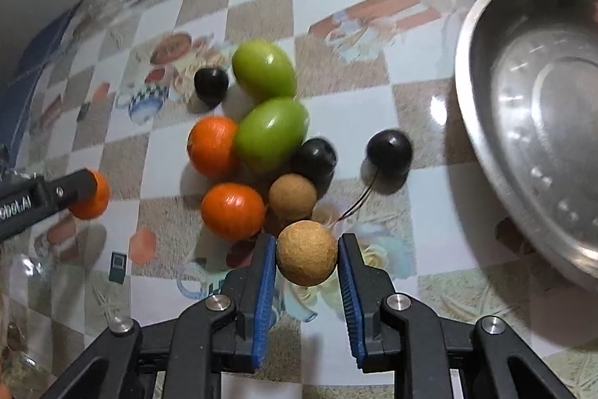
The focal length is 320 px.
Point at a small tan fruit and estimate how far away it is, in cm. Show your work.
Location: (305, 248)
Opposite edges: (306, 220), (306, 286)
Size in the image = 286 - 220 = 66 px
True size ≈ 2.5 cm
Distance from the camera = focal length * true size / size in the image = 320 * 2.5 / 66 = 12.1 cm
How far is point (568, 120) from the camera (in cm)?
15.8
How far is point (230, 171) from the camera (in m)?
0.197
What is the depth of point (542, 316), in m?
0.125
